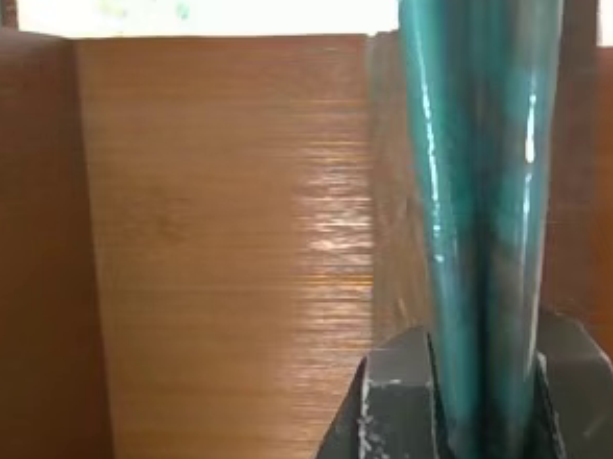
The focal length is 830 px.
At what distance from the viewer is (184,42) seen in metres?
0.244

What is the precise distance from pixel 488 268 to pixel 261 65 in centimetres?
18.7

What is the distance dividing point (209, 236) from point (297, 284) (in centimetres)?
3.0

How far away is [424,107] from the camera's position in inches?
2.53

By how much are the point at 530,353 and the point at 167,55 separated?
0.650ft

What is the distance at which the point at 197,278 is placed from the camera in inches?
10.17

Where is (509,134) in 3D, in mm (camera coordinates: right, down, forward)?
(16, -7, 63)

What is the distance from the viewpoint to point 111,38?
24.8 cm

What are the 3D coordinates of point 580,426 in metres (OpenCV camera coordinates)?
(0.023, 0.017, 0.066)

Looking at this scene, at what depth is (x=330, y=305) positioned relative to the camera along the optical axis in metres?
0.254

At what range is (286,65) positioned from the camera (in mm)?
242

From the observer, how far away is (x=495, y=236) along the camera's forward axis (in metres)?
0.064

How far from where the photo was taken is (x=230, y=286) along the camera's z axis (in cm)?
25.8

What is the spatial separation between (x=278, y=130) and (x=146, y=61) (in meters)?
0.042

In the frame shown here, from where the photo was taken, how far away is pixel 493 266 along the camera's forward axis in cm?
6.4

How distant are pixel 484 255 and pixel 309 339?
7.74 inches

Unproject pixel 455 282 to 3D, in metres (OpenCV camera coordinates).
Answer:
(0.012, 0.004, 0.064)
